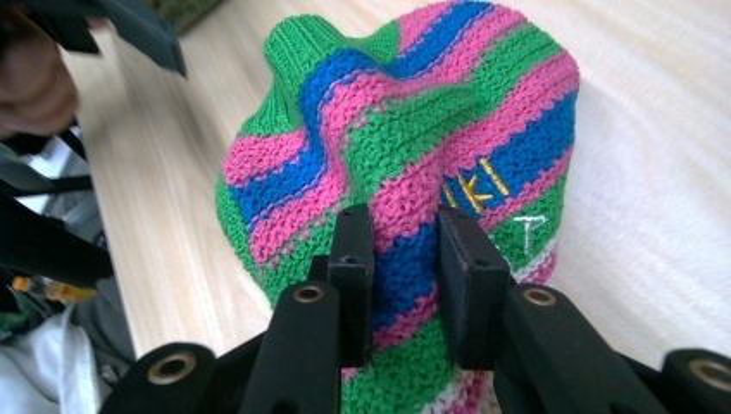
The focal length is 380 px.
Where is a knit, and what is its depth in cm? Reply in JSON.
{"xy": [412, 119], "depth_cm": 9.5}
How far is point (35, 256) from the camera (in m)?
0.416
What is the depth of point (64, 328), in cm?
32.6
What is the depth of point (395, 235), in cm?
9.0
